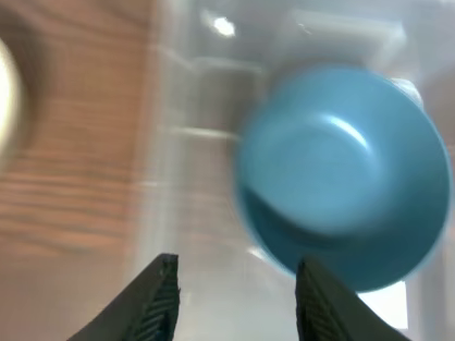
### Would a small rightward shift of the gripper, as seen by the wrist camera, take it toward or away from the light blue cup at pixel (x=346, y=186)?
Toward.

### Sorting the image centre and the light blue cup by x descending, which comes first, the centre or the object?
The object.

